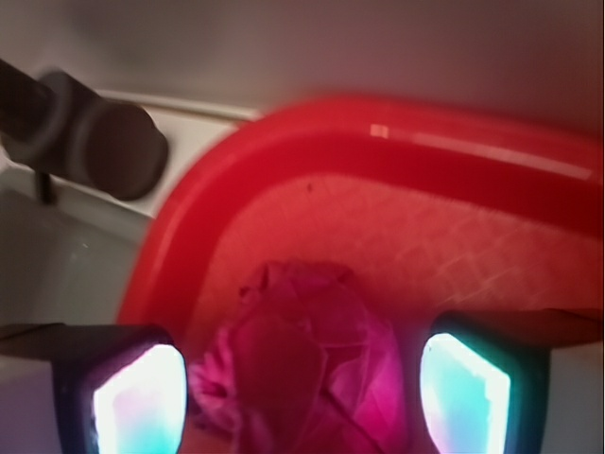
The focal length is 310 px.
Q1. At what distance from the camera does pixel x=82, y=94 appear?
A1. roughly 9.0cm

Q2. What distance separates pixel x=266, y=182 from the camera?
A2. roughly 9.6cm

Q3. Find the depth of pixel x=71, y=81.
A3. roughly 8.9cm

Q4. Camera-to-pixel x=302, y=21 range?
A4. roughly 7.3cm

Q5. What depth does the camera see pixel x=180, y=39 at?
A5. roughly 9.4cm

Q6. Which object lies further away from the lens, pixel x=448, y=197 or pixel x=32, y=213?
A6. pixel x=32, y=213

